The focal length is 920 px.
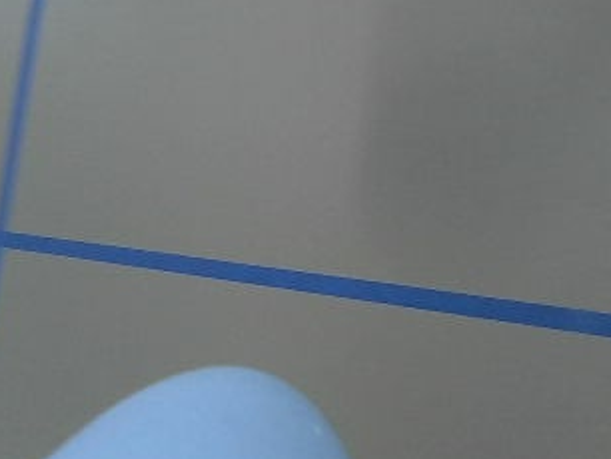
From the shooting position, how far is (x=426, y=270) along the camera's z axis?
1.440 feet

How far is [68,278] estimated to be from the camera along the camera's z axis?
546 millimetres

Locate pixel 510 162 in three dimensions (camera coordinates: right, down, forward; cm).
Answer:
(9.5, -3.1, 42.6)

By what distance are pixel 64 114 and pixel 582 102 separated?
0.314 meters

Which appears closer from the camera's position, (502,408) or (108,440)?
(108,440)

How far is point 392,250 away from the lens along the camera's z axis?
1.472ft

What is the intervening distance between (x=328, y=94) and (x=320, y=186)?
0.049 metres

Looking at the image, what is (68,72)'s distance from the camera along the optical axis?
1.870 feet

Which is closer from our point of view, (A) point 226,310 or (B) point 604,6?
(B) point 604,6

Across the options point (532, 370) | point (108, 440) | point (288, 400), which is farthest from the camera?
point (532, 370)

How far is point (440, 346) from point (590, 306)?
0.232 feet

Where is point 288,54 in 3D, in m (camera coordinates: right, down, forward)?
(-0.009, -0.094, 0.493)

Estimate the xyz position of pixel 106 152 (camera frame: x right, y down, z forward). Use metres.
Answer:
(-0.118, -0.046, 0.545)

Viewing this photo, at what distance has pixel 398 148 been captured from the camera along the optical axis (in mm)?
454

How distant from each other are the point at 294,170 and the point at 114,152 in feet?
0.408

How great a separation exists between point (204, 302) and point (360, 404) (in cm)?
10.5

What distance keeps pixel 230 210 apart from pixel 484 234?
142 millimetres

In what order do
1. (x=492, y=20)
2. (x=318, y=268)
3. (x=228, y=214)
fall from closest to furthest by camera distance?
(x=492, y=20) < (x=318, y=268) < (x=228, y=214)

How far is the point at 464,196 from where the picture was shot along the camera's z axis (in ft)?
1.424

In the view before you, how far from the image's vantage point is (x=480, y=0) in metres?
0.443

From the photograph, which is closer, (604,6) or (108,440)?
(108,440)

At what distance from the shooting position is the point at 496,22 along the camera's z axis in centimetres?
43.7

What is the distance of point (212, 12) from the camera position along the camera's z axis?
1.711 ft
